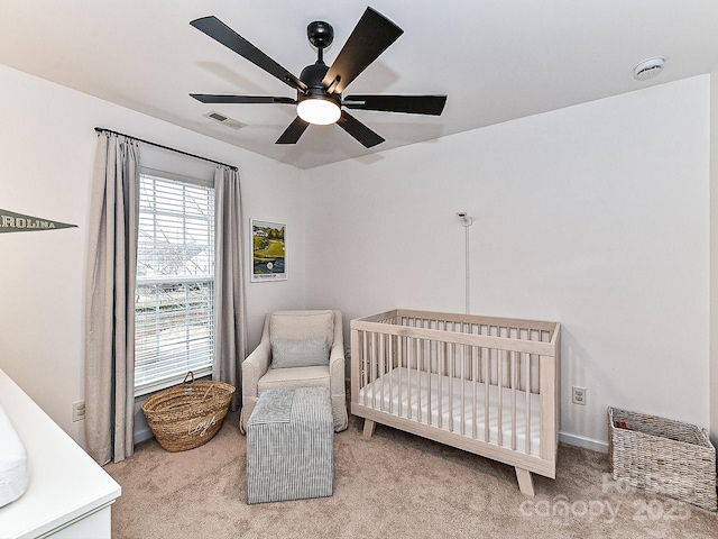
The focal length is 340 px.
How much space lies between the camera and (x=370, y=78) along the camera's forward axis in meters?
2.04

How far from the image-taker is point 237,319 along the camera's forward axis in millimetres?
3055

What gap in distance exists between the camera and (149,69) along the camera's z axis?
1.97m

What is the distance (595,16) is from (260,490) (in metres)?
2.90

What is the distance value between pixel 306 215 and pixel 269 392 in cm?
221

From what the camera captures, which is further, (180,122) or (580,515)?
(180,122)

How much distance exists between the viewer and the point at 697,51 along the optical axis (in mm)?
1790

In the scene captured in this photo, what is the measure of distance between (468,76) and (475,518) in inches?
98.2

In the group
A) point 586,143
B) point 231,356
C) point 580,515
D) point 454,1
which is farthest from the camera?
point 231,356

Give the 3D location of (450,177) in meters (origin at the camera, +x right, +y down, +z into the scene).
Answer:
(0.81, -0.81, 2.95)

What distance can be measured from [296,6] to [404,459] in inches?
104

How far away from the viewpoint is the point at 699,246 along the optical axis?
2057 mm

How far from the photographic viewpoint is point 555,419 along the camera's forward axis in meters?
1.85

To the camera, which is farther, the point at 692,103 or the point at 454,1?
the point at 692,103

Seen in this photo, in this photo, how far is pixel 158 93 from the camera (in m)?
2.23

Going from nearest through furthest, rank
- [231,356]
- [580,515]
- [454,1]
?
[454,1] → [580,515] → [231,356]

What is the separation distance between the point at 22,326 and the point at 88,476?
1.71 m

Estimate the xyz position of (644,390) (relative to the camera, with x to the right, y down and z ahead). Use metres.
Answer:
(1.89, 0.80, 2.21)

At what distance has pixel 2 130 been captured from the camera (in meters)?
1.95

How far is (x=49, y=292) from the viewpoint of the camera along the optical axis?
2111 mm

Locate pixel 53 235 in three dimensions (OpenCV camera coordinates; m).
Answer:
(-1.94, -0.22, 2.13)

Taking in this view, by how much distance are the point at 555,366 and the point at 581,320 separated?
754 mm

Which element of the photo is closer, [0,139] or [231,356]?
[0,139]
